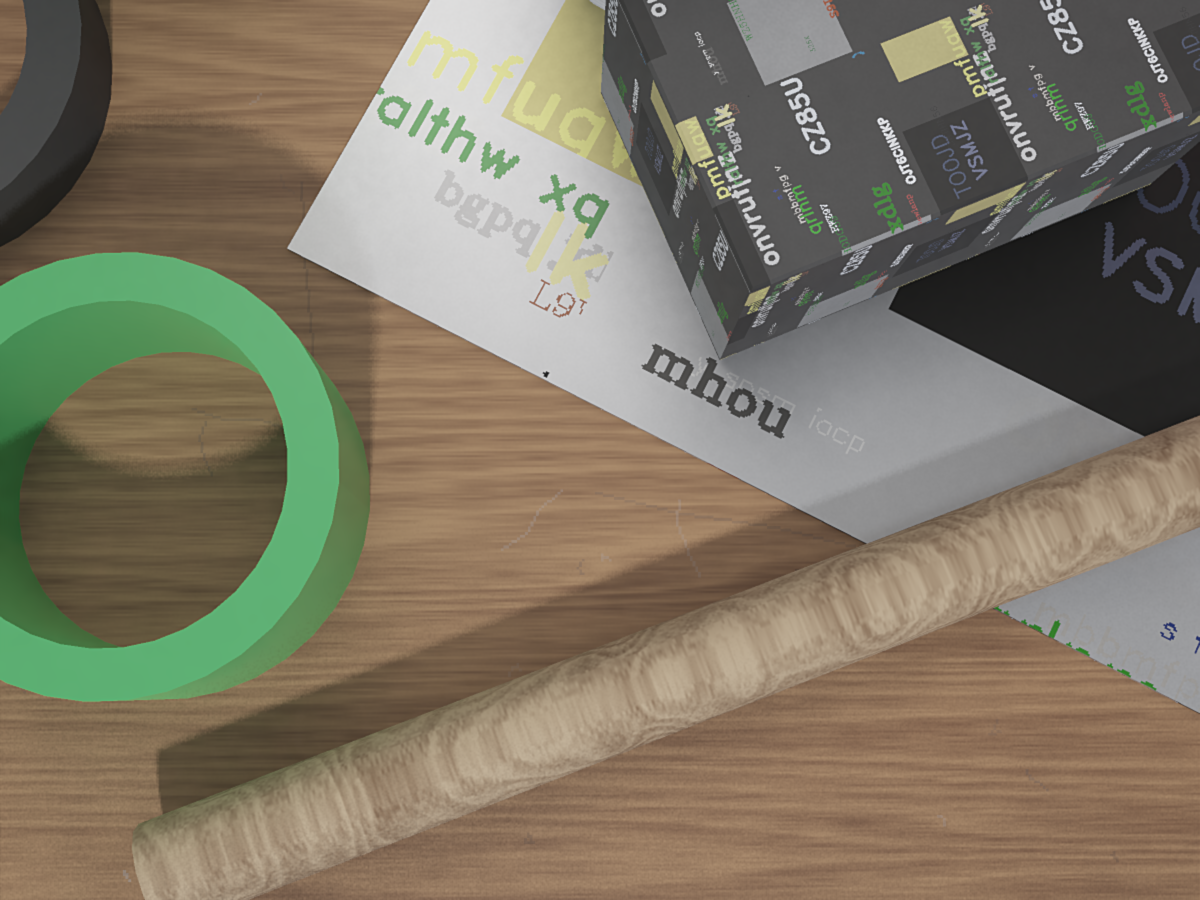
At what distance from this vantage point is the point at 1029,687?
34.8cm

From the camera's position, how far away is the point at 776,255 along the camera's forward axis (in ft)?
0.974

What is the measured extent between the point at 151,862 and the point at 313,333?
13.3 centimetres

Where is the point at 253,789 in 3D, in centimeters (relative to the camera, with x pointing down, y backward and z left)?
(7.7, -31.9, 7.9)

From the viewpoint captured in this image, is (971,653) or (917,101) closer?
(917,101)

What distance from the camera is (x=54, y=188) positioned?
0.357m

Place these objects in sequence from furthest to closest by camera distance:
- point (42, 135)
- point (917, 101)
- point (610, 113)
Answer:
point (610, 113)
point (42, 135)
point (917, 101)

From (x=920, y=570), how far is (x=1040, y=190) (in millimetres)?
90

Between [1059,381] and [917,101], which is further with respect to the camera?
[1059,381]

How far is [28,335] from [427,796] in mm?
136

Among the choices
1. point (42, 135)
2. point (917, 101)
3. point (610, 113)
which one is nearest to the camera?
point (917, 101)

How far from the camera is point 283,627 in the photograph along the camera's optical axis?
1.014ft

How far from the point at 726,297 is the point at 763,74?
0.163 ft

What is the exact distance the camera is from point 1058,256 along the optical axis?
1.197 ft

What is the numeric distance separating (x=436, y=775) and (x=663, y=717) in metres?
0.053

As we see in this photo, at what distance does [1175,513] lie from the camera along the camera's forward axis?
0.331 meters

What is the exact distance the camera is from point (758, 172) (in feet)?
0.984

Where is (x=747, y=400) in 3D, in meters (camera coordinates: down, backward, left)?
(-0.013, -0.357, -0.037)

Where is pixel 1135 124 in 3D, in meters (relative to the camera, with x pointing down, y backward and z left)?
(-0.070, -0.304, -0.115)

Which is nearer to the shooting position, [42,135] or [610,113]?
[42,135]

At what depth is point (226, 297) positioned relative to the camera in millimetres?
311

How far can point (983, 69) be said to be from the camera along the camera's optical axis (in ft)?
1.000

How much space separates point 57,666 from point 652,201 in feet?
0.588
